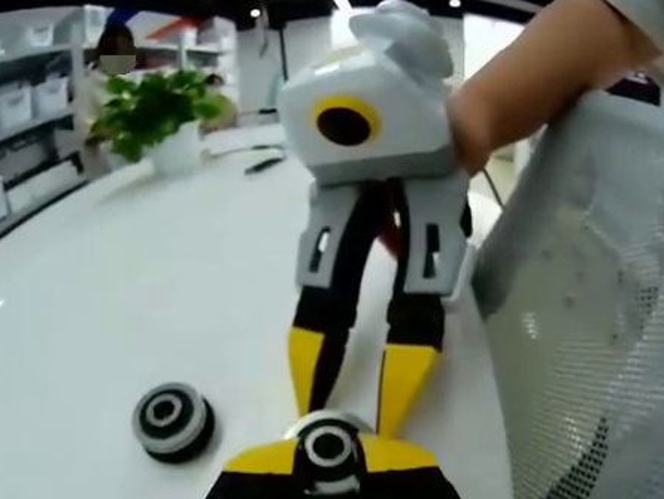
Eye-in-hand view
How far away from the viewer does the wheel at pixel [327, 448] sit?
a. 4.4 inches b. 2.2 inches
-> a. 4.4 inches
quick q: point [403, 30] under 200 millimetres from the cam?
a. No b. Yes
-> b. Yes
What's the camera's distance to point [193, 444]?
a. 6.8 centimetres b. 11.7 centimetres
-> b. 11.7 centimetres
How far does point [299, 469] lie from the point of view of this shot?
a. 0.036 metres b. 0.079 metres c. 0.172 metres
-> b. 0.079 metres
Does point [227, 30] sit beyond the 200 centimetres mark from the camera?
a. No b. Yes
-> b. Yes
